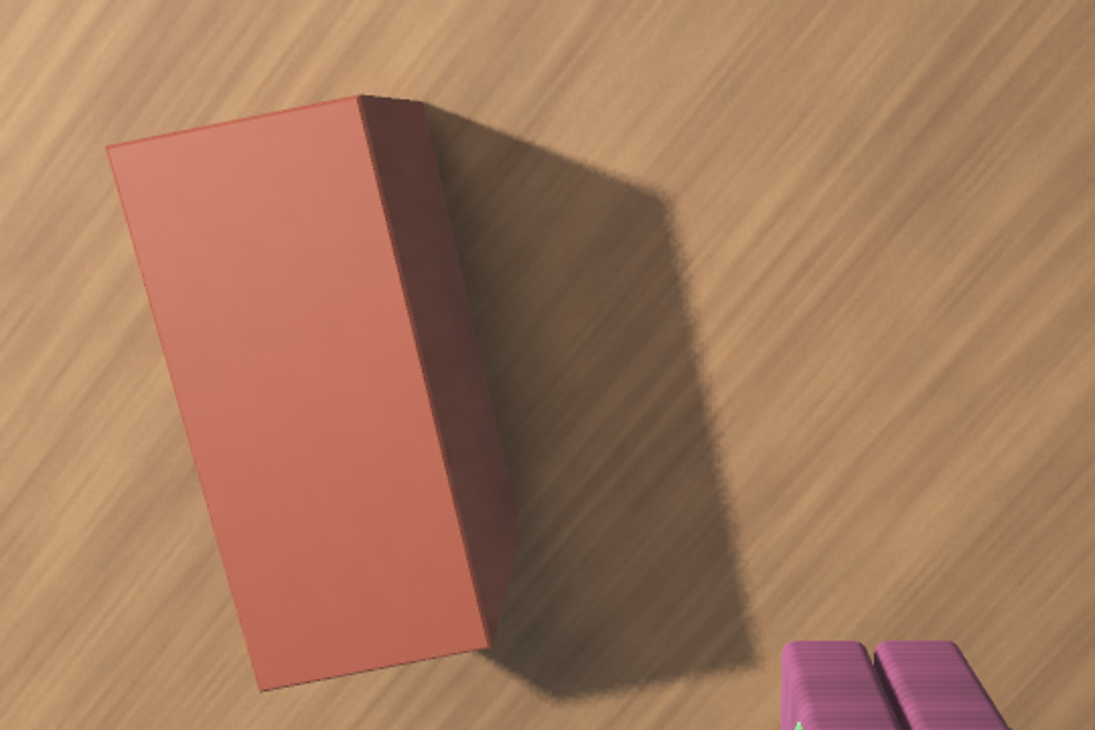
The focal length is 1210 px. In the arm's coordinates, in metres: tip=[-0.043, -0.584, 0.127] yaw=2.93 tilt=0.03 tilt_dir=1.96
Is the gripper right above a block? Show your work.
Block: pixel (327, 382)
Going straight down, the gripper lands at: (742, 412)
Error right in the picture ≈ -0.080 m
Error up in the picture ≈ 0.021 m
Picture right, in the arm's axes = (cos(yaw), sin(yaw)) = (cos(2.93), sin(2.93)) = (-0.978, 0.210)
Picture up, in the arm's axes = (-sin(yaw), cos(yaw)) = (-0.210, -0.978)
Move = error right × picture right + error up × picture up = -0.080 × (-0.978, 0.210) + 0.021 × (-0.210, -0.978) = (0.074, -0.037) m
Goal = tip + move = (-0.043, -0.584) + (0.074, -0.037) = (0.031, -0.621) m
Length of the move = √(0.074² + (-0.037)²) = 0.083 m
Lined up (within 0.02 m)? 0.083 ≥ 0.02, so no
